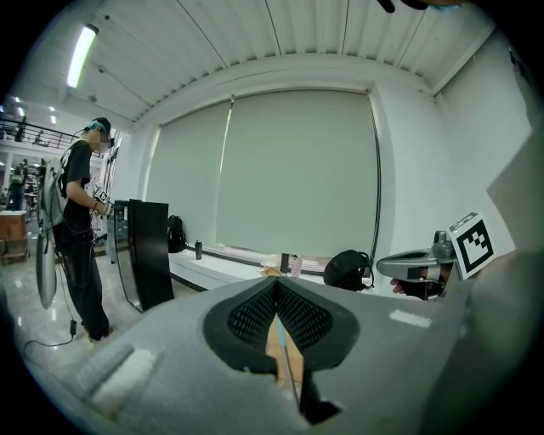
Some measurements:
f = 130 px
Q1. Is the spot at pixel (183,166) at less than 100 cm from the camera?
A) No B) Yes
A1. A)

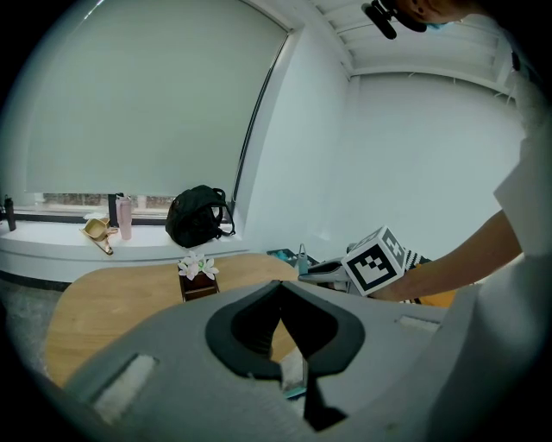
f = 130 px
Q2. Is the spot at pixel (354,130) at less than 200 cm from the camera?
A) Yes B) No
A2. A)

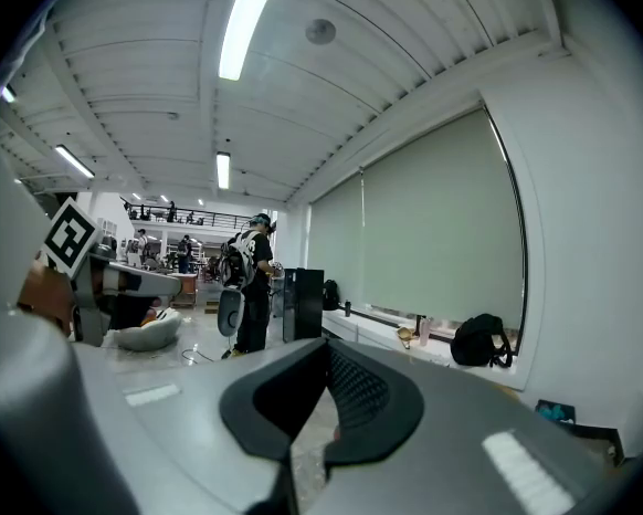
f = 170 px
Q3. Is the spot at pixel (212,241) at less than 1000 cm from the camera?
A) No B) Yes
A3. B)

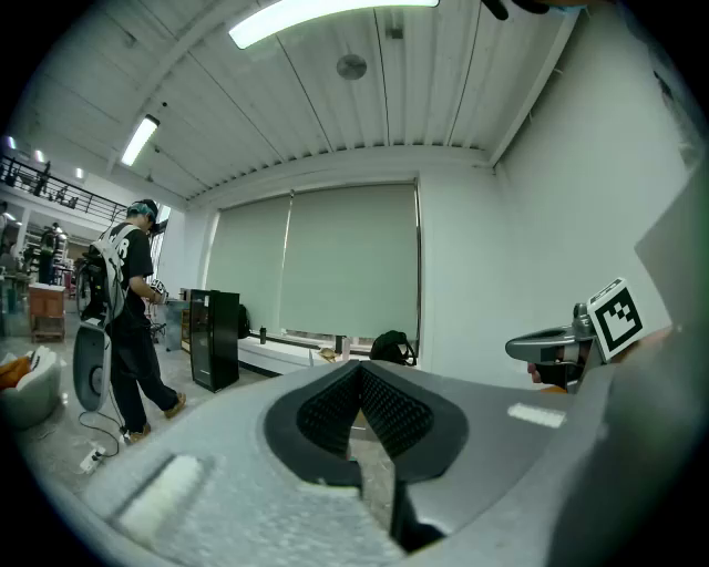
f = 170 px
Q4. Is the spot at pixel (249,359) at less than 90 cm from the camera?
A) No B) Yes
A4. A)

